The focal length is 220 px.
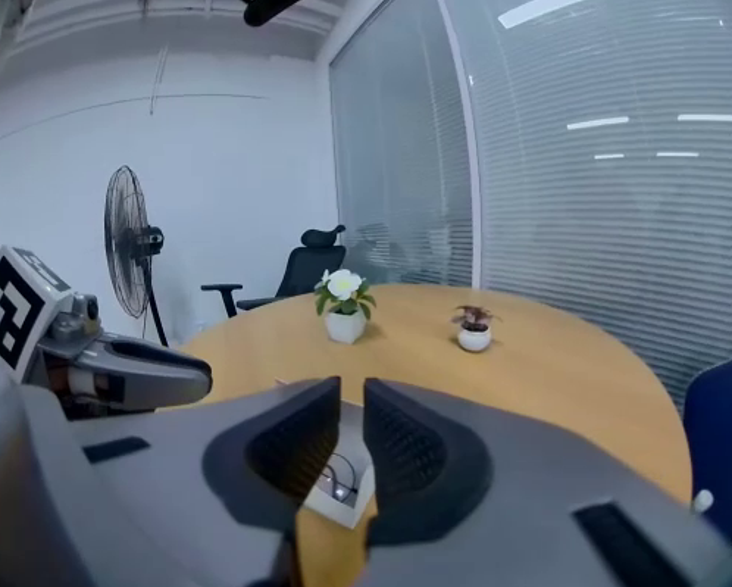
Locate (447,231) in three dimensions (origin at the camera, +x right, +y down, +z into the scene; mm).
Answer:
(352, -259, 896)

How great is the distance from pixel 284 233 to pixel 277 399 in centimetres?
171.8

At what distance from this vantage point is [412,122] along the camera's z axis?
873 mm

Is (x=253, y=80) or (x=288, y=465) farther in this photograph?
(x=253, y=80)

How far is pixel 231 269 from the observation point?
1.48 metres

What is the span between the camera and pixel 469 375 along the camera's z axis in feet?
1.11

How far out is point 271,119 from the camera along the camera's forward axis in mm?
1360

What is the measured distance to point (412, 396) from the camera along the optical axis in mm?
95

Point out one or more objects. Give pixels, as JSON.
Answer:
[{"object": "standing fan", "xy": [127, 237]}, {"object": "glasses", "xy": [343, 475]}]

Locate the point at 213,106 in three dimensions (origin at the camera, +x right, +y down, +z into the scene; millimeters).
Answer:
(-1162, -1397, 1120)

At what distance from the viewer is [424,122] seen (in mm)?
824

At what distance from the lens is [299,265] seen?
56.86 inches

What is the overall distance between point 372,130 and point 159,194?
1.54 m

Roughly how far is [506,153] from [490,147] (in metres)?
0.07

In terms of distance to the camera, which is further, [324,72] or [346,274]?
[324,72]

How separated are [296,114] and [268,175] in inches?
24.14

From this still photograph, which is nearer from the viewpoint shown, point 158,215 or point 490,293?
point 490,293

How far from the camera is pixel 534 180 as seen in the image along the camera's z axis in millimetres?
555
